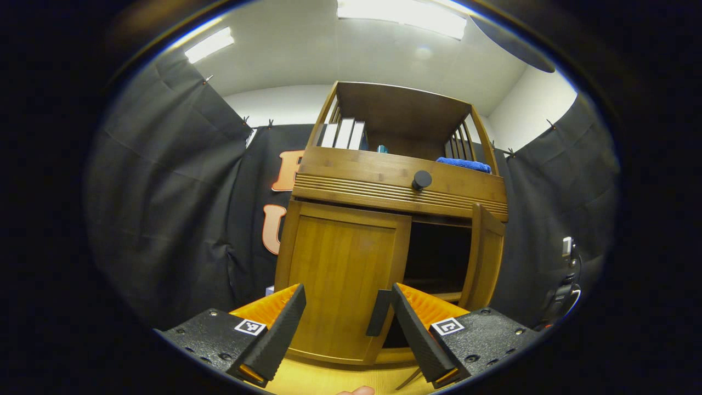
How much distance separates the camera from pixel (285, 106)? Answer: Depth: 1874mm.
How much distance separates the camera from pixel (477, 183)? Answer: Depth: 376mm.
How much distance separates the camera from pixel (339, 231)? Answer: Depth: 370mm.
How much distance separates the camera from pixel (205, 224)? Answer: Depth: 719mm.
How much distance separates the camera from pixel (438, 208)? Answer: Depth: 362mm.
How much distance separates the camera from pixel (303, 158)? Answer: Depth: 424mm.
